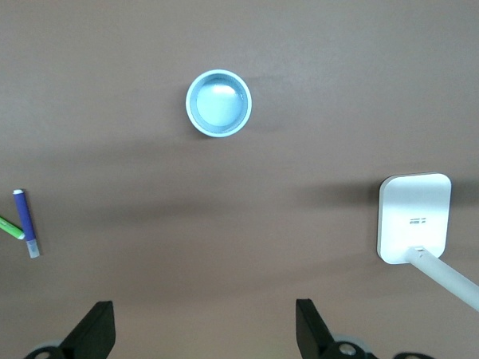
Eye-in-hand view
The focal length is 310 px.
In the direction the fingers point, how far is the blue cup at pixel column 219, row 103 ahead of the jaws? roughly 36.4 centimeters
what's the in-plane offset to the blue cup at pixel column 219, row 103 from the tool tip's line right: 0.4 centimeters / up: 16.5 centimeters
